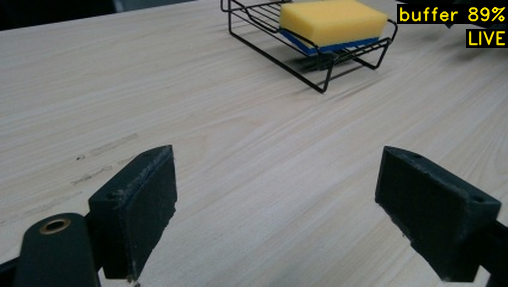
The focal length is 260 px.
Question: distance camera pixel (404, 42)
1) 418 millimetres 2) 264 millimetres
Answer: 1

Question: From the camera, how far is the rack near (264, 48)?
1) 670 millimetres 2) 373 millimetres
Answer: 2

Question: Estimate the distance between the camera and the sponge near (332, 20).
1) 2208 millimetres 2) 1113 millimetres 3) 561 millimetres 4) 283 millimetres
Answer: 4

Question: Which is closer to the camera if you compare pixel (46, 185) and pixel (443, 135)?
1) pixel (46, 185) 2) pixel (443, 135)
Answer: 1

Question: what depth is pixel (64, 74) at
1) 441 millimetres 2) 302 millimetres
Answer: 2

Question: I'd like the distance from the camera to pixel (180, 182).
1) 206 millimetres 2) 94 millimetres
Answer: 1

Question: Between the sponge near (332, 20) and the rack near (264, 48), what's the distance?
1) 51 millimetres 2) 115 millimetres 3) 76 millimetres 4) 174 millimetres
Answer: 2

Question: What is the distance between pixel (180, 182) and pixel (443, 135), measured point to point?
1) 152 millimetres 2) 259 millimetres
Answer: 2

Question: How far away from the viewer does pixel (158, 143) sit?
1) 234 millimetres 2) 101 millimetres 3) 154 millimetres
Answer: 1

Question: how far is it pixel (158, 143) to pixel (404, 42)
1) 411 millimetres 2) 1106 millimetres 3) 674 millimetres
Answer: 1

